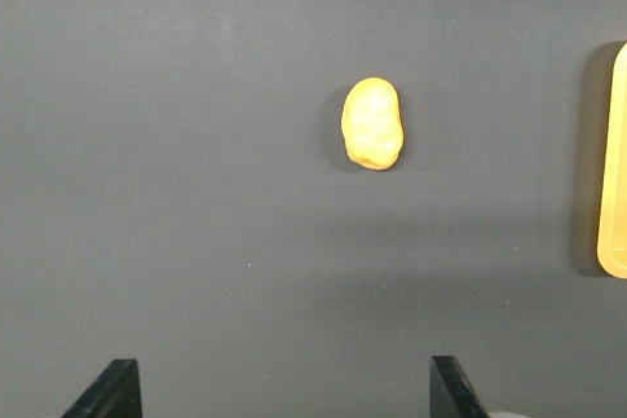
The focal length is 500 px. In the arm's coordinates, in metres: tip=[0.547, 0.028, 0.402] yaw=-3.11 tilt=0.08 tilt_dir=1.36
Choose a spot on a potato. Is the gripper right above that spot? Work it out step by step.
Potato: pixel (372, 131)
Going straight down, the gripper lands at: (316, 195)
Gap right in the picture: about 0.058 m
Gap up in the picture: about 0.072 m
Picture right, in the arm's axes = (cos(yaw), sin(yaw)) = (cos(-3.11), sin(-3.11)) = (-1.000, -0.032)
Picture up, in the arm's axes = (-sin(yaw), cos(yaw)) = (0.032, -1.000)
Move = gap right * picture right + gap up * picture up = 0.058 * (-1.000, -0.032) + 0.072 * (0.032, -1.000) = (-0.056, -0.074) m
Target = tip + move = (0.547, 0.028) + (-0.056, -0.074) = (0.491, -0.046) m
Distance to move = sqrt((-0.056)^2 + (-0.074)^2) = 0.093 m
Lined up (within 0.02 m)? 0.093 >= 0.02, so no
